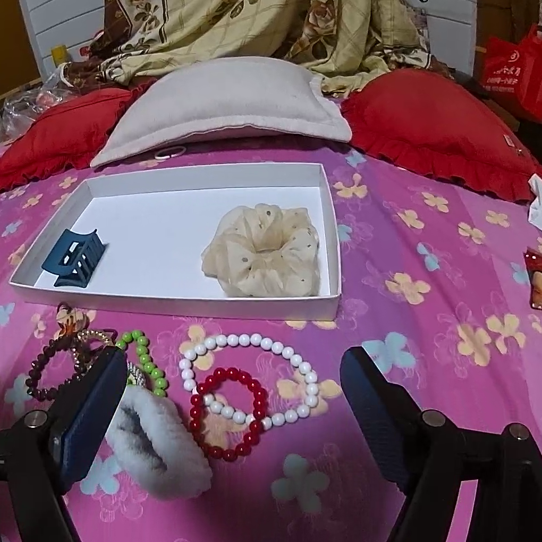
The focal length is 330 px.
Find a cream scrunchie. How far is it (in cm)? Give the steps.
Position in the image: (261, 250)
Edge pixels: (203, 250), (318, 250)
Size in pixels = 318 - 203 = 115 px
Actual size ≈ 10.2 cm
Depth = focal length · actual size / size in pixels = 330 · 10.2 / 115 = 29.3 cm
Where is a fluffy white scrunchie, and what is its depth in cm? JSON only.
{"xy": [154, 441], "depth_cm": 16.3}
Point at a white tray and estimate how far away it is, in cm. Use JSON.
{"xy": [173, 301], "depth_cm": 26.1}
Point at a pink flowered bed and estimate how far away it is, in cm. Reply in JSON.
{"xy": [465, 261], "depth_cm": 27.5}
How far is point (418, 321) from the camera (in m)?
0.240
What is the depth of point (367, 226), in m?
0.330
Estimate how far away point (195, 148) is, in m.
0.519
